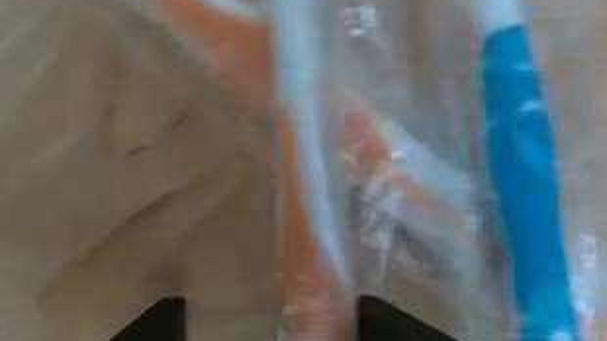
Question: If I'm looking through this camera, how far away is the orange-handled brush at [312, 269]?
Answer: 5 inches

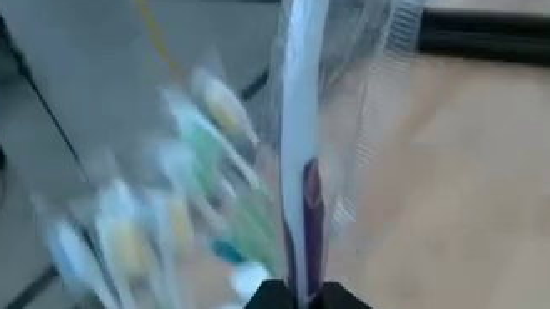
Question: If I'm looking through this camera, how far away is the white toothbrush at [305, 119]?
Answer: 4 inches

